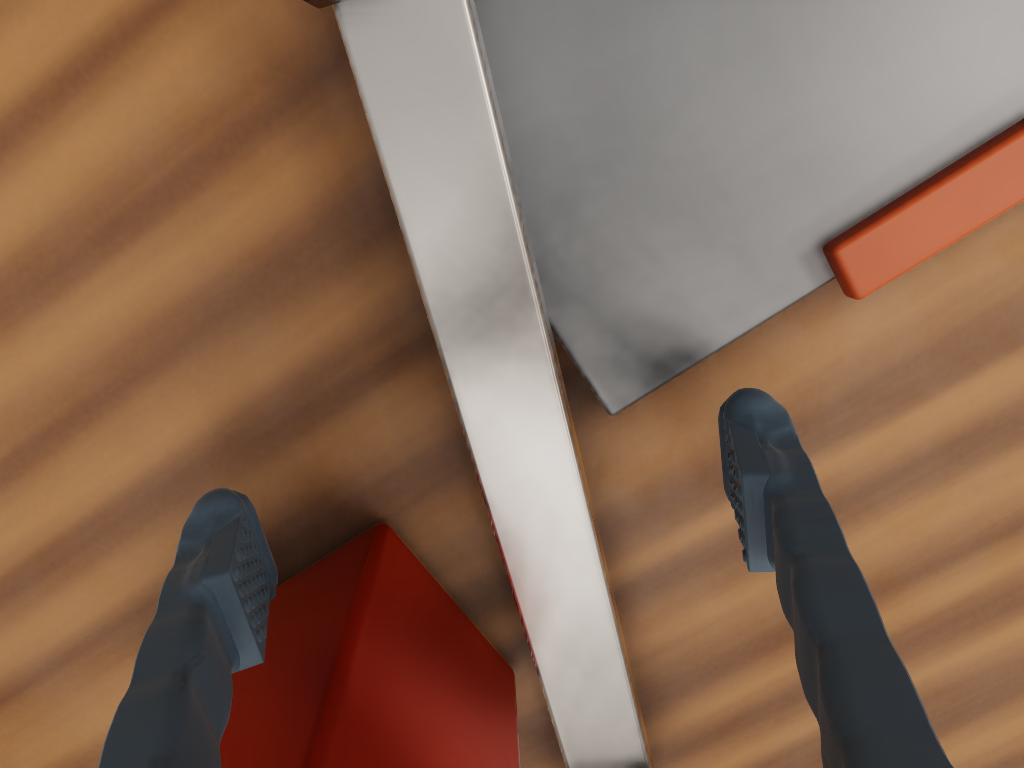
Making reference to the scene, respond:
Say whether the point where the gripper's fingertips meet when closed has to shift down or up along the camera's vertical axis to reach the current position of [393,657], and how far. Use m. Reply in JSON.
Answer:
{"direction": "down", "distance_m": 0.043}

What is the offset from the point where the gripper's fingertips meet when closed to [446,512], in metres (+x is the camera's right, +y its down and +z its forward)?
(-0.016, 0.014, 0.036)

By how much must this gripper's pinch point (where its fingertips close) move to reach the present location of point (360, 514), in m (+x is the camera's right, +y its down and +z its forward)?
(-0.045, 0.014, 0.035)

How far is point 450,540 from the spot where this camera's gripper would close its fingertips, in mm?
49

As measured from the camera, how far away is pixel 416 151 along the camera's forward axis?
0.148 metres

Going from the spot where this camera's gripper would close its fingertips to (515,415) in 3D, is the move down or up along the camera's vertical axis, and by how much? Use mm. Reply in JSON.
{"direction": "up", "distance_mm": 20}

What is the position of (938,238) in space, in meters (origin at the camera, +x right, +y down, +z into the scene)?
(0.115, -0.039, 0.170)

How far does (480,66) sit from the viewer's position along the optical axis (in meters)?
0.141

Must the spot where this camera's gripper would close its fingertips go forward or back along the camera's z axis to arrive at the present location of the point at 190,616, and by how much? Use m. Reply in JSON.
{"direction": "back", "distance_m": 0.050}

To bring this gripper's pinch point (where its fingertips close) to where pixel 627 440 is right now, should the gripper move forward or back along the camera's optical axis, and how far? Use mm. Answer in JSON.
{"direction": "forward", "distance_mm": 30}

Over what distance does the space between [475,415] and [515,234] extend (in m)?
0.050

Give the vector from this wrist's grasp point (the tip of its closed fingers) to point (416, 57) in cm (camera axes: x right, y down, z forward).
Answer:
(-1.6, -10.2, -3.3)

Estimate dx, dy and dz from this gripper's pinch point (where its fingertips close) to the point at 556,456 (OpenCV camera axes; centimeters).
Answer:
(1.8, -0.9, 0.3)

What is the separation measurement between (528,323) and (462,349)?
19 millimetres

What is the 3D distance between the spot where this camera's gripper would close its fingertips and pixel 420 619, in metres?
0.050

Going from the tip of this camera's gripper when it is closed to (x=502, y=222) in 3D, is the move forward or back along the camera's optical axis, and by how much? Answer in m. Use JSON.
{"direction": "back", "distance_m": 0.021}

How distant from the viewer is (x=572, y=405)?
0.656 feet

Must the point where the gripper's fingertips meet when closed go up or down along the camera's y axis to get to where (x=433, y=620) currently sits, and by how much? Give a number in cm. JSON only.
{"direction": "down", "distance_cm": 4.5}

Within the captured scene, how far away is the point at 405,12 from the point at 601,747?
0.229m

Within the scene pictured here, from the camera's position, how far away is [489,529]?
0.699 ft
